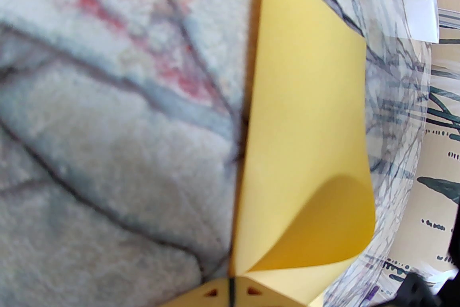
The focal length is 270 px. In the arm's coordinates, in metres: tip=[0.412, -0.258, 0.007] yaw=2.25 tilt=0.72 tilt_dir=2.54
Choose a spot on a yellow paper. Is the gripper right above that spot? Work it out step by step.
Yellow paper: at (307, 209)
Going straight down, the gripper lands at: (216, 279)
Offset right in the image ≈ 0.047 m
Offset up in the image ≈ 0.016 m
Image right, in the arm's axes = (cos(yaw), sin(yaw)) = (cos(2.25), sin(2.25)) = (-0.628, 0.778)
Image up, in the arm's axes = (-sin(yaw), cos(yaw)) = (-0.778, -0.628)
Move = offset right × image right + offset up × image up = 0.047 × (-0.628, 0.778) + 0.016 × (-0.778, -0.628) = (-0.042, 0.027) m
Goal = tip + move = (0.412, -0.258) + (-0.042, 0.027) = (0.370, -0.231) m
Length of the move = √((-0.042)² + 0.027²) = 0.050 m
Lined up (within 0.02 m)? 0.050 ≥ 0.02, so no
